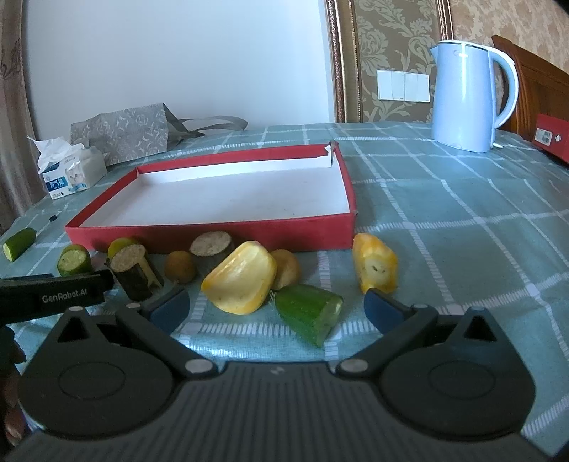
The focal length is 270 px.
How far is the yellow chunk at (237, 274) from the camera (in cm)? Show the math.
Real span ~ 3.7 cm
Edge pixels: (224, 260), (263, 302)
Span in pixels = sqrt((263 - 224)**2 + (302 - 260)**2) = 57 px
Distance = focal length * real span / span in pixels = 270 * 3.7 / 57 = 17.5 cm
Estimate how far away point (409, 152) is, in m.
0.417
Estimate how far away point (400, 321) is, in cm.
8.9
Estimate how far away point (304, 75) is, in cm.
72.9
